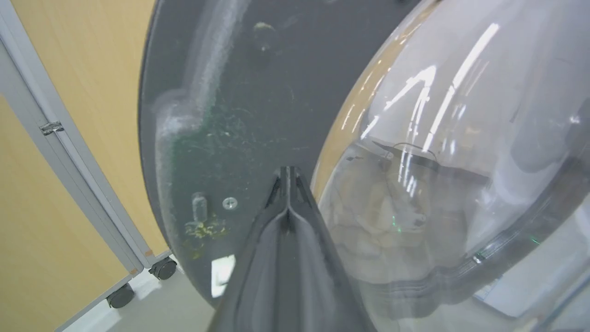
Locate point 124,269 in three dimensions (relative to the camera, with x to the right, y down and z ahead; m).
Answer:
(-0.437, 0.284, 0.569)

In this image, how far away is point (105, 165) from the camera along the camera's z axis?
1.418 ft

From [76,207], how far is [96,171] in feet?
0.28

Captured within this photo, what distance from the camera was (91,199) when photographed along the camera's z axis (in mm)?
441

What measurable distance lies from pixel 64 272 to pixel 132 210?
18.5cm

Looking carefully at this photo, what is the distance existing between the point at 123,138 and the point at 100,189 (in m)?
0.12

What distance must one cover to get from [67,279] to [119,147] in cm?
33.3

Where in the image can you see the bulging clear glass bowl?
[451, 152]

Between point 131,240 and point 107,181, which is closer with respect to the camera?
point 107,181

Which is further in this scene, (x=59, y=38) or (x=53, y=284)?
(x=53, y=284)

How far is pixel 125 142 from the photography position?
17.20 inches

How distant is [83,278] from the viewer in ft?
1.63

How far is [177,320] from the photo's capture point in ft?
1.90

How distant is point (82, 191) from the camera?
0.42m

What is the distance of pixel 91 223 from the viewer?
0.46 metres

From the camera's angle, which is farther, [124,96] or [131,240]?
[131,240]

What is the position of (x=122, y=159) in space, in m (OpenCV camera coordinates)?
(-0.344, -0.002, 0.447)

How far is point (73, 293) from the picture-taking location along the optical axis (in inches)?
19.34
